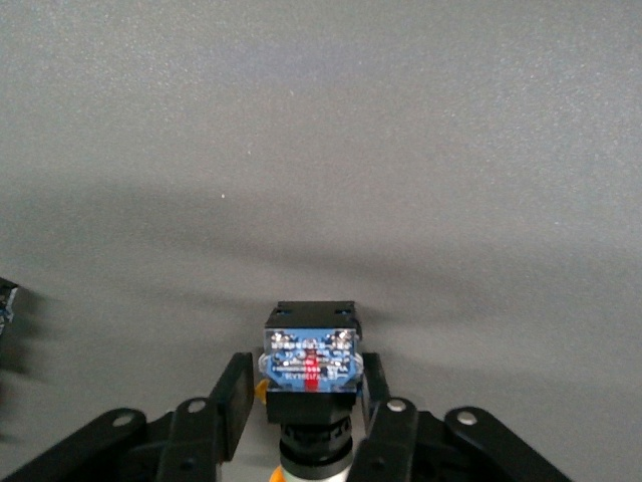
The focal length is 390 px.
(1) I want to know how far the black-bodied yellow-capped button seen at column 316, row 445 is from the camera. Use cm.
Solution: 14.0 centimeters
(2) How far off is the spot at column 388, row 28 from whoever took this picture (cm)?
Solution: 14.1 centimeters
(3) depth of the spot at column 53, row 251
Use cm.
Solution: 16.1 centimeters
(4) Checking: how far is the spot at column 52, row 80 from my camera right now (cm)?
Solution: 14.7 centimeters
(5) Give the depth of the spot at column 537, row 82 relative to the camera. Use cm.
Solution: 14.3 centimeters
